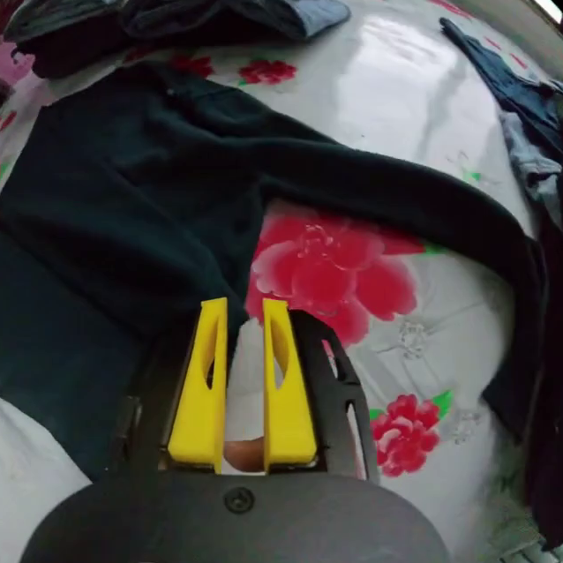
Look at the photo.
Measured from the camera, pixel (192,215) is 28.4 cm away.
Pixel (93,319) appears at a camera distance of 25.8 cm.
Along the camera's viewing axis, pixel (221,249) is 26.9 cm out.
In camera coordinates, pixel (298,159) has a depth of 28.3 cm.
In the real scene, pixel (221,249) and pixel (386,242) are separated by 19.1 cm, point to point.
